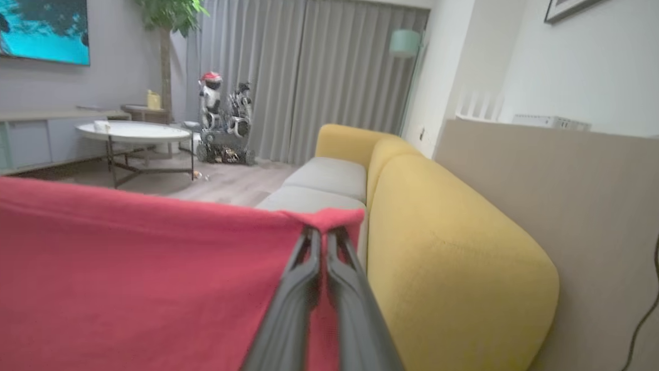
How far away does the point at (x=423, y=81) sit from the point where this was shot? Roughly is fine. Answer in a sentence.
=> The point at (x=423, y=81) lies at roughly 9 feet from the camera.
So how much further back is the point at (x=311, y=130) than the point at (x=423, y=185), then? Roughly is fine. Answer in a sentence.
=> Relative to the camera, the point at (x=311, y=130) is deeper than the point at (x=423, y=185) by 10 feet.
Depth estimate for the point at (x=615, y=13), please. Roughly is fine. Tell me briefly.
=> The point at (x=615, y=13) is at a depth of 3 feet.
Checking: how far is the point at (x=234, y=45) from my camera right now? Roughly is fine. Tell me briefly.
=> The depth of the point at (x=234, y=45) is 12 feet.
Of the point at (x=292, y=48) and the point at (x=70, y=14), which is a longer way from the camera? Answer in a sentence.
=> Comparing the point at (x=292, y=48) with the point at (x=70, y=14), the object at greater depth is the point at (x=292, y=48).
Q: distance between the point at (x=311, y=130) and the point at (x=292, y=48)? Roughly is fine. Answer in a sentence.
=> The distance of the point at (x=311, y=130) from the point at (x=292, y=48) is about 3 feet.
